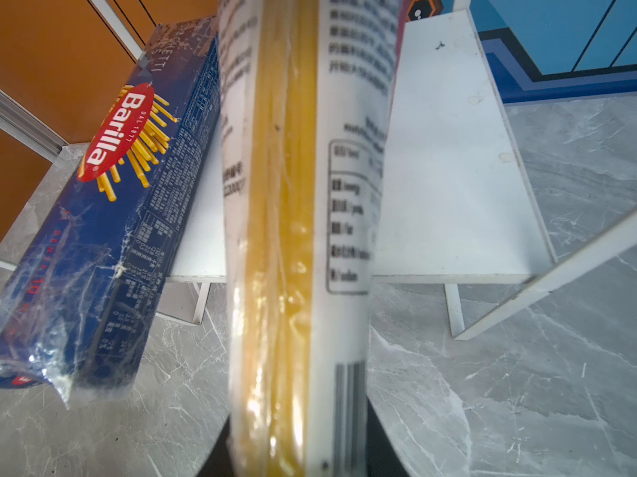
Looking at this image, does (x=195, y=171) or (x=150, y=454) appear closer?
(x=195, y=171)

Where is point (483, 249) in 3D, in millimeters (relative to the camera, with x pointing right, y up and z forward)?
(76, -5, 128)

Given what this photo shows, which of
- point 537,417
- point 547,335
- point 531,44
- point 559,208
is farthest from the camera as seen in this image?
point 531,44

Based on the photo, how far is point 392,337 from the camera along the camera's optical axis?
0.888ft

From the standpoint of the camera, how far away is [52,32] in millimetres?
370

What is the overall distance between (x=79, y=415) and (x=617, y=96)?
2.372 feet

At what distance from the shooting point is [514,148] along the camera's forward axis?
14.7 cm

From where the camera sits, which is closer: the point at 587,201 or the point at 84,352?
the point at 84,352

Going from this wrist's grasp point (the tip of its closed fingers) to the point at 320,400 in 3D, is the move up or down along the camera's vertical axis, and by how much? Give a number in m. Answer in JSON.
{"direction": "up", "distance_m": 0.021}

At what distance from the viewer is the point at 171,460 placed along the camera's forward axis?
0.265m

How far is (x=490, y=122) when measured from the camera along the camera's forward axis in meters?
0.156

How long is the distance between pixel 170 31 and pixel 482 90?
0.248m

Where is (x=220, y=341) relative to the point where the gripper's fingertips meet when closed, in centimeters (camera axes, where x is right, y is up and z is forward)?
(-10.8, -6.1, 20.9)

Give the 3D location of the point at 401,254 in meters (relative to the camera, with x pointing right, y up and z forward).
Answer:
(0.041, -0.007, 0.134)

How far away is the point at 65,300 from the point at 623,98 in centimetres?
54.8

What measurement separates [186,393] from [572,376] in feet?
1.181

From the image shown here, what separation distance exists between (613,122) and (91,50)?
2.312 ft

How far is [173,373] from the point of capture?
11.81 inches

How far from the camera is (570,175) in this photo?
0.996 ft

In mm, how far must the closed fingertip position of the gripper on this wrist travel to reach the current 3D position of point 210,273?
86

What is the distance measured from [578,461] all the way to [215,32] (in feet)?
1.371

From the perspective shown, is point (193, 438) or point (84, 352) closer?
point (84, 352)

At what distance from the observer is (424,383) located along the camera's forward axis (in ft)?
0.820

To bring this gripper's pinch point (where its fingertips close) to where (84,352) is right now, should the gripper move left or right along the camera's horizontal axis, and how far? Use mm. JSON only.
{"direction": "left", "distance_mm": 95}

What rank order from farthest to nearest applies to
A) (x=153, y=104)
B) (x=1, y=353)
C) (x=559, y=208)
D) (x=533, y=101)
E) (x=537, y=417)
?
1. (x=533, y=101)
2. (x=559, y=208)
3. (x=537, y=417)
4. (x=153, y=104)
5. (x=1, y=353)

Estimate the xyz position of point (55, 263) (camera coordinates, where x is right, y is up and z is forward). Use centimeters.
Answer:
(-12.4, -1.1, 12.2)

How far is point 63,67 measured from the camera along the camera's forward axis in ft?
1.375
